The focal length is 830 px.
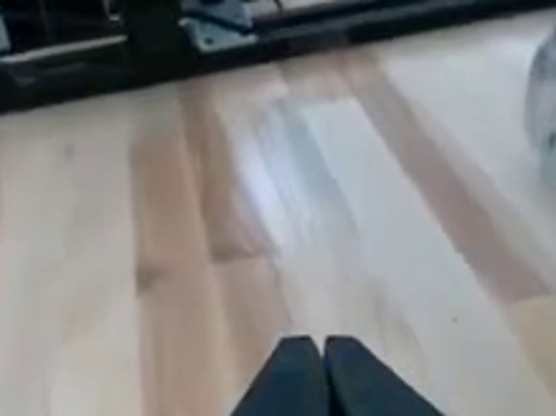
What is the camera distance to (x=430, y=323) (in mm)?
404

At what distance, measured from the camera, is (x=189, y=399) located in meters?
0.378

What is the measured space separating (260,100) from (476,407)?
37.0cm

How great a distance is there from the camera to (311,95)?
66.1 centimetres

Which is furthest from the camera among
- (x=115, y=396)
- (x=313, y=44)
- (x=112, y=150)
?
(x=313, y=44)

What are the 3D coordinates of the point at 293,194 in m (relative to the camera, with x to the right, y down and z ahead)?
(0.009, -0.009, 0.528)

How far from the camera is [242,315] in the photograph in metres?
0.428

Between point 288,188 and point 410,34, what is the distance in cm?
27.7

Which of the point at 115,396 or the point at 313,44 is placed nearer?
the point at 115,396

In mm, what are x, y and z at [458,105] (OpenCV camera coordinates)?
(131, -75, 612)

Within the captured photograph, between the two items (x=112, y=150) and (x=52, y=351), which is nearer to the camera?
(x=52, y=351)

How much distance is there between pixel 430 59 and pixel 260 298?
332mm

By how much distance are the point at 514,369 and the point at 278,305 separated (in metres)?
0.124

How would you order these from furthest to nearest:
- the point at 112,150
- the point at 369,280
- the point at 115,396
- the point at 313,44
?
the point at 313,44
the point at 112,150
the point at 369,280
the point at 115,396

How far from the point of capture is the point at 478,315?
1.329ft

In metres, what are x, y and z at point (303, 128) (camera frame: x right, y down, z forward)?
(0.018, -0.059, 0.612)

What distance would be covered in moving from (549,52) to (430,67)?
0.210 m

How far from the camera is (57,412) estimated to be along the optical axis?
382 mm

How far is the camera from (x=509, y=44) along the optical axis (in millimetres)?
700

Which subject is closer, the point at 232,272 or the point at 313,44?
the point at 232,272

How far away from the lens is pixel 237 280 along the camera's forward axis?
0.456m

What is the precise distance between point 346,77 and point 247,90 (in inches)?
3.24

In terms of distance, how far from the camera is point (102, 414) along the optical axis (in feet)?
1.235
